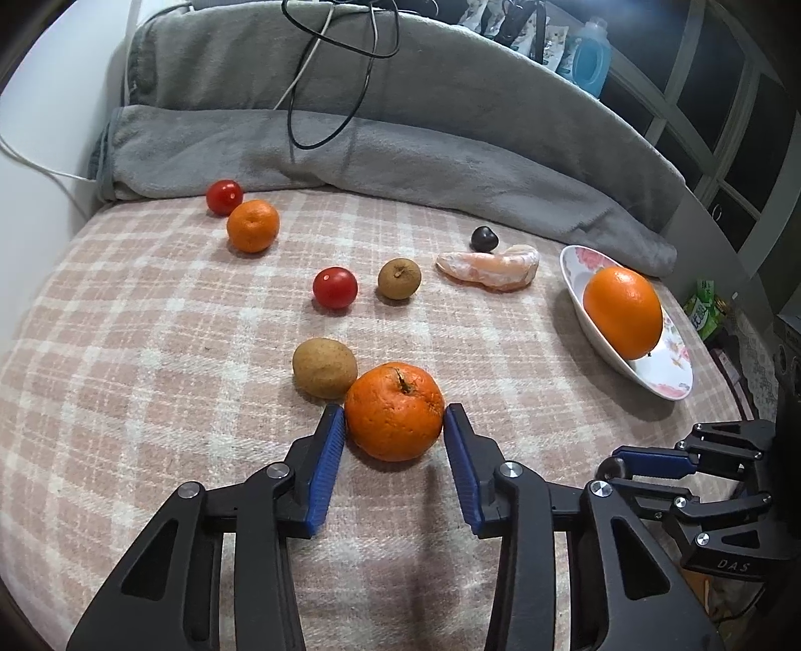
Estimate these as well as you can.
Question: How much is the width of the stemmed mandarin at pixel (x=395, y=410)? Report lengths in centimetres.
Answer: Approximately 3.9 cm.

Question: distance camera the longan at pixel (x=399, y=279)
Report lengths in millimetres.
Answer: Approximately 178 mm.

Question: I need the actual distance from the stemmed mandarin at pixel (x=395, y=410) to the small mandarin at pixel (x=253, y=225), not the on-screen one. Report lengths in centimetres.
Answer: Approximately 14.8 cm.

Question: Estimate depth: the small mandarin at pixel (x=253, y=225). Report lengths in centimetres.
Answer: Approximately 17.4 cm.

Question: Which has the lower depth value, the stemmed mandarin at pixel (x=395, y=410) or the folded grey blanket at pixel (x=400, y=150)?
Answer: The stemmed mandarin.

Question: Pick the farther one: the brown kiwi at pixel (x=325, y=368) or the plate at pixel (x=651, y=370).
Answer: The plate.

